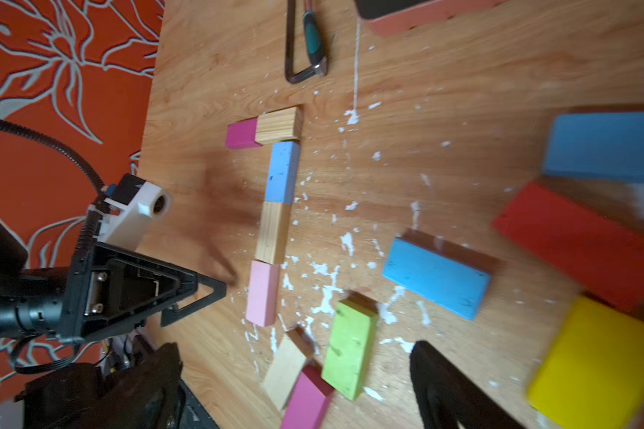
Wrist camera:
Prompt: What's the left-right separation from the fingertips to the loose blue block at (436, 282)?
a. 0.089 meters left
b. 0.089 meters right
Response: b

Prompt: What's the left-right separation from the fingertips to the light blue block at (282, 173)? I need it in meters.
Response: 0.016 meters left

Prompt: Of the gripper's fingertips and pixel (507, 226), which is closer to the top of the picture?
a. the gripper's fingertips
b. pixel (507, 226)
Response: b

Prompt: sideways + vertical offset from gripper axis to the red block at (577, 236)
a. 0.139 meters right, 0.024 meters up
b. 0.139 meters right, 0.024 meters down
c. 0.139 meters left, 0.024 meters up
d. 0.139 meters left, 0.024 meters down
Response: a

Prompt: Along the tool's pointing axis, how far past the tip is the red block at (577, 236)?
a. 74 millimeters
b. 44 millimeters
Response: b

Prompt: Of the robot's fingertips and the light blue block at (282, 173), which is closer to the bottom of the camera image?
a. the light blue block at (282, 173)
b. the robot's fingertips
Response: b

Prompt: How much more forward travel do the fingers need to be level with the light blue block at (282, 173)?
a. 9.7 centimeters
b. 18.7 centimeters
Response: b

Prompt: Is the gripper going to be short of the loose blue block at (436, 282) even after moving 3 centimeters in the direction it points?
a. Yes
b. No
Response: a

